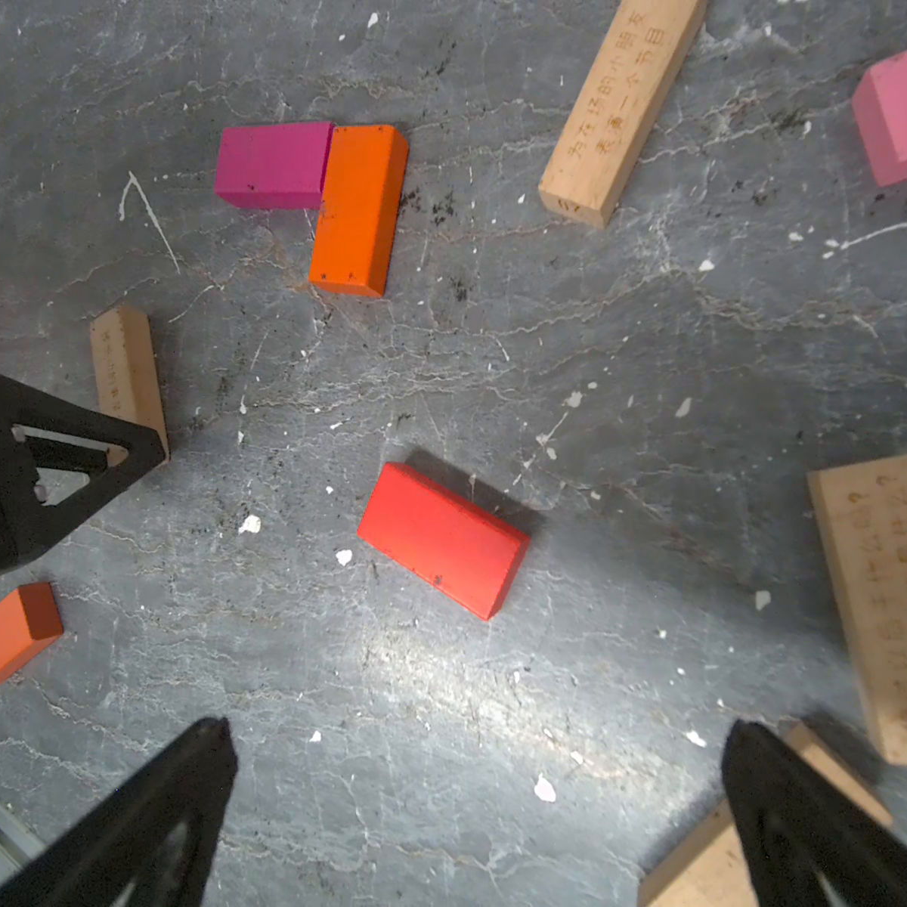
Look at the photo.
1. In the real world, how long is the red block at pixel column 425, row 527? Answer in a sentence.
The span of the red block at pixel column 425, row 527 along its longest direction is 0.061 meters.
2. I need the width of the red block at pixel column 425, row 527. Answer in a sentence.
The physical width of the red block at pixel column 425, row 527 comes out to 0.031 meters.
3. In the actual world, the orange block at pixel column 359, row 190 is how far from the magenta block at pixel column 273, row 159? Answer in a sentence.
The distance of the orange block at pixel column 359, row 190 from the magenta block at pixel column 273, row 159 is about 0.048 meters.
